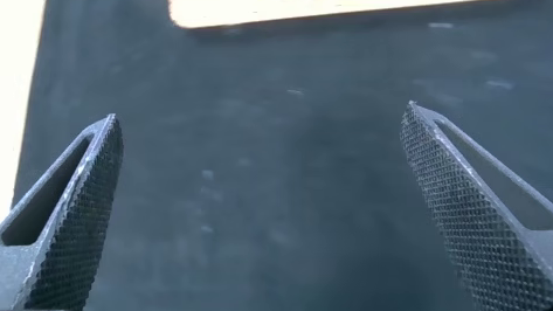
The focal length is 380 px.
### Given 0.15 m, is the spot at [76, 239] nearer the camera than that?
Yes.

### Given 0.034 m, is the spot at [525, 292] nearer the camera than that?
No.

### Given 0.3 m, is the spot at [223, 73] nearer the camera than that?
No.

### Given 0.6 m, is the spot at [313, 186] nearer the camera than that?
Yes.

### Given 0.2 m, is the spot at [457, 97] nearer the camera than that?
No.

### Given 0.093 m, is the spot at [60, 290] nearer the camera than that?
Yes.

